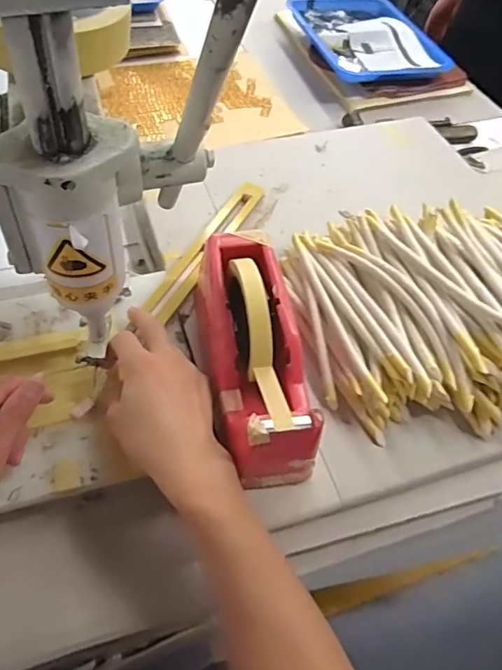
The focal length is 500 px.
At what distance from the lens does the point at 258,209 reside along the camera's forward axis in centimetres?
60.4

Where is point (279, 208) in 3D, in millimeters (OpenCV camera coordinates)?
(34, -159, 615)

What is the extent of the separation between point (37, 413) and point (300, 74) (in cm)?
72.3

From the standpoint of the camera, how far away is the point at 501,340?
472 mm

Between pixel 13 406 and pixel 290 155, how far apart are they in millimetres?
472

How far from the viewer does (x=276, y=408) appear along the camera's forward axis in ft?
1.287

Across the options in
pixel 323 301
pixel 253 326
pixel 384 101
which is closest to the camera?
pixel 253 326

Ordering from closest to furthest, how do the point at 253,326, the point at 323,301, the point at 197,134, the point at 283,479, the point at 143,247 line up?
the point at 197,134 → the point at 253,326 → the point at 283,479 → the point at 323,301 → the point at 143,247

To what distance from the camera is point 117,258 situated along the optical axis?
13.39 inches

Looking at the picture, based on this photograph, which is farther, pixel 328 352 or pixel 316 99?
pixel 316 99

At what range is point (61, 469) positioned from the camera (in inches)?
17.09

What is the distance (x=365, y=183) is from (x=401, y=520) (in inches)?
15.22

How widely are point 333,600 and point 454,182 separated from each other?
81.8cm

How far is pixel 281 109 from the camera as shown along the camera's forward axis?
786 millimetres

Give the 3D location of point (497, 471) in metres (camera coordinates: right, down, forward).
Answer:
(0.213, 0.111, 0.521)

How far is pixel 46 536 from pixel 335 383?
0.953 ft

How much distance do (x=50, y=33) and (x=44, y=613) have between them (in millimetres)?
449

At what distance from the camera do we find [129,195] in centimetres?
33.3

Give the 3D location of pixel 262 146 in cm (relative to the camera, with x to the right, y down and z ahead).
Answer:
(1.6, -26.3, 66.9)

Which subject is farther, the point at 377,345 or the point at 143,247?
the point at 143,247

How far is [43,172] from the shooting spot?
24.2 cm

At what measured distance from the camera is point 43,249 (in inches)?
11.93

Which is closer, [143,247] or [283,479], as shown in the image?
[283,479]
